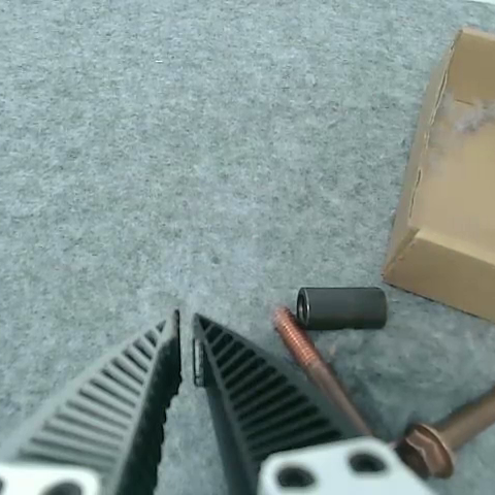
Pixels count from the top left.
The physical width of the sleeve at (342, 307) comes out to 1.7 centimeters.
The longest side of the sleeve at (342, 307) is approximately 3.7 centimeters.
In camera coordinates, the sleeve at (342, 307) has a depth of 18.7 centimeters.
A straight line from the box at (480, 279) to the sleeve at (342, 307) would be 5.6 centimeters long.
